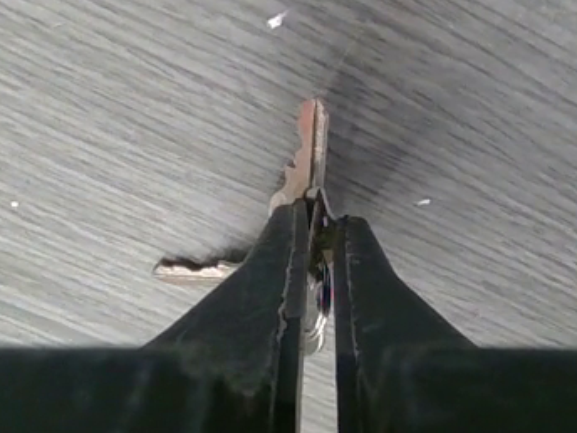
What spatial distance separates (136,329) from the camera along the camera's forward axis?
19.0cm

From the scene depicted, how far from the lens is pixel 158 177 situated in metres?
0.160

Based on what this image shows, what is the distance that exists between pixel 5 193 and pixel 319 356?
0.086 m

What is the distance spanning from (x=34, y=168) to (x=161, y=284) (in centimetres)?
4.0

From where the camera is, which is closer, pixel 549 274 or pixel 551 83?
pixel 551 83

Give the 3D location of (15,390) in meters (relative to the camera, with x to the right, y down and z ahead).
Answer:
(-0.012, 0.008, 0.035)

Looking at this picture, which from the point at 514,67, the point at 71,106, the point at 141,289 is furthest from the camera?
the point at 141,289

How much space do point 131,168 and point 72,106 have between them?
0.018 m

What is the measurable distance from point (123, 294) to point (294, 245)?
0.076 m

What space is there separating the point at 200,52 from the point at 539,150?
0.229 feet

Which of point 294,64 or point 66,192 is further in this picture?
point 66,192

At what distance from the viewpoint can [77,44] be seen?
14.4 cm

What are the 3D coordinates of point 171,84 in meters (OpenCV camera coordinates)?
(-0.023, -0.027, 0.146)

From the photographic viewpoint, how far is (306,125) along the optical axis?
0.470ft

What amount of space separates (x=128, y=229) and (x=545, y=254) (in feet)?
0.308

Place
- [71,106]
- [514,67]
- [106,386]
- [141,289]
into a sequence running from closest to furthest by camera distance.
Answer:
[106,386], [514,67], [71,106], [141,289]

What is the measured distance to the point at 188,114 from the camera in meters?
0.150

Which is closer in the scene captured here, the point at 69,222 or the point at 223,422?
the point at 223,422

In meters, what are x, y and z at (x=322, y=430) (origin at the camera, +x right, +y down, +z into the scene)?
(0.010, 0.057, 0.201)

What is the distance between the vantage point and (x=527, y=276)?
0.161m

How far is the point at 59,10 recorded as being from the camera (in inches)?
5.53

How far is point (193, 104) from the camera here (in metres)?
0.148

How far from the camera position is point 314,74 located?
140 millimetres
